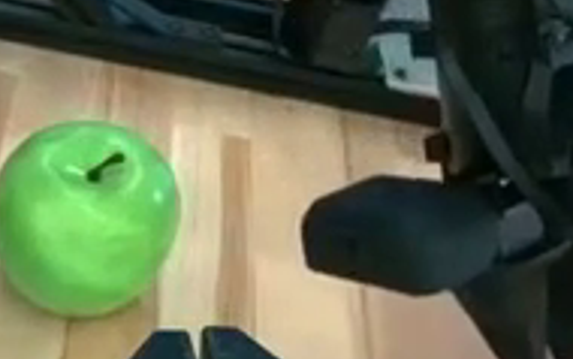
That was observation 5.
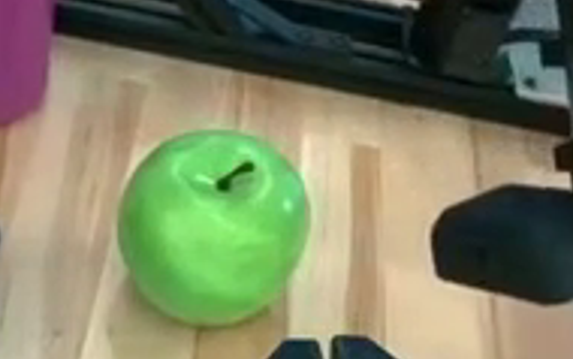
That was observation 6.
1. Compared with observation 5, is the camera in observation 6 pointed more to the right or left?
left
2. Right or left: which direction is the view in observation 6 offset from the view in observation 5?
left
